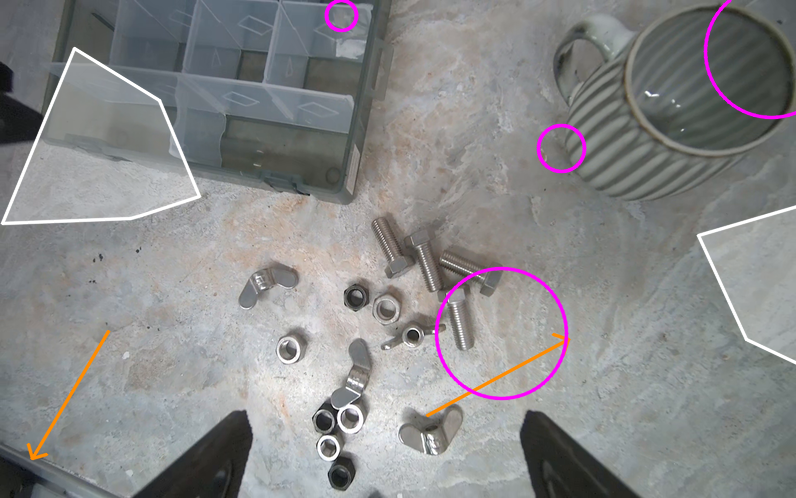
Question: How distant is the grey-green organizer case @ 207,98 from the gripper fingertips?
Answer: 294 mm.

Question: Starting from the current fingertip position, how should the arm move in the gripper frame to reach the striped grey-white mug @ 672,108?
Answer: 221 mm right, 94 mm up and 176 mm forward.

